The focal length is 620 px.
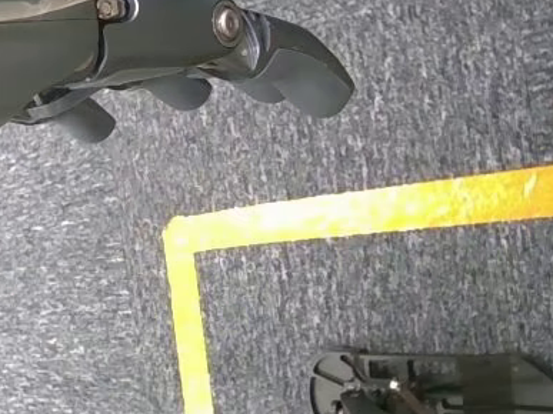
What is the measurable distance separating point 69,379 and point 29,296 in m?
0.128

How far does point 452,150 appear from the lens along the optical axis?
0.582 m

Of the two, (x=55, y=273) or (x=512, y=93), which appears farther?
(x=55, y=273)

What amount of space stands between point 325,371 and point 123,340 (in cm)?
26.4

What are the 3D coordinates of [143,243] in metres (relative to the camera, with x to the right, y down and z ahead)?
(-0.160, 0.044, 0.724)

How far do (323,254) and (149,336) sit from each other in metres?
0.245

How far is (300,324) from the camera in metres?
0.647

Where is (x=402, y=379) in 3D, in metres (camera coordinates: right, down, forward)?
(0.113, 0.160, 0.593)

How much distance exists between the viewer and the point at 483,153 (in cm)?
57.2

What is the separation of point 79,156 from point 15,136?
122mm

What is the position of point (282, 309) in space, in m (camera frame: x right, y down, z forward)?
(0.003, 0.108, 0.656)

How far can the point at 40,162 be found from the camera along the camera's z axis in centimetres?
79.0

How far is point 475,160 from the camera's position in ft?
1.888

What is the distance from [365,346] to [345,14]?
1.050 feet

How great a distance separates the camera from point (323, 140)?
62.9 centimetres

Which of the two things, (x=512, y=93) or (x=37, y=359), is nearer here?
(x=512, y=93)

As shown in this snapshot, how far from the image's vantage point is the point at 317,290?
63.8 centimetres

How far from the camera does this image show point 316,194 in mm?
634

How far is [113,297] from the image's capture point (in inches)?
29.44

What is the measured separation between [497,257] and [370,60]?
0.211 metres

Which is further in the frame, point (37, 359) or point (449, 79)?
point (37, 359)
